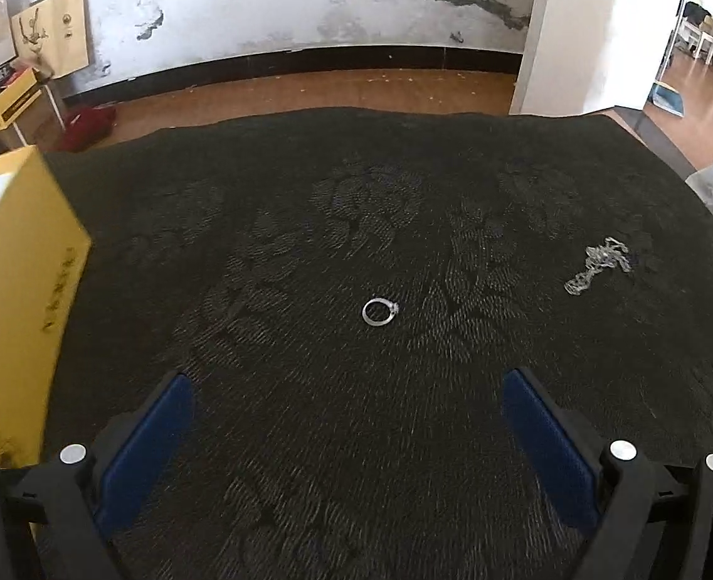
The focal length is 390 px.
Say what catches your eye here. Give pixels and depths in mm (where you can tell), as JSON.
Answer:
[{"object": "dark floral-patterned tablecloth", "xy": [342, 514], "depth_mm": 177}, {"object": "small silver ring", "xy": [379, 310]}]

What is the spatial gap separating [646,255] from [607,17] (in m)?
1.23

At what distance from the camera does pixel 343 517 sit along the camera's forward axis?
6.93 inches

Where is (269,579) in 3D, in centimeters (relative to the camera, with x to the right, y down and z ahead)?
(-4.3, 15.1, 15.4)

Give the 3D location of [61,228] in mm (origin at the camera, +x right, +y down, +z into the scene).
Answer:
(-223, -42, 227)

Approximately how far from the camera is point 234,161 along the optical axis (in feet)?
1.09

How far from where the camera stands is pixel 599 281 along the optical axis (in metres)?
0.26

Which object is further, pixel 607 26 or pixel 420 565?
pixel 607 26

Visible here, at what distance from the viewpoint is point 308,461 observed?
0.633 feet

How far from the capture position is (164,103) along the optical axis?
126.5cm

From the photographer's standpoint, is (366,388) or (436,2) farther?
(436,2)

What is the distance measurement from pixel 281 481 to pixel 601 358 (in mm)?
219

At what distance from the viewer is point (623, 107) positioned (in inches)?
53.83

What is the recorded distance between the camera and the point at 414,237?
0.925 ft

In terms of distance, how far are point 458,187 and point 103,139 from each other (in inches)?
55.64

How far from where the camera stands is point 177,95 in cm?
129.6

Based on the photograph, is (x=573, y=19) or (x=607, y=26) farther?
(x=607, y=26)

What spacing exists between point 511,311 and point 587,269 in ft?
0.28
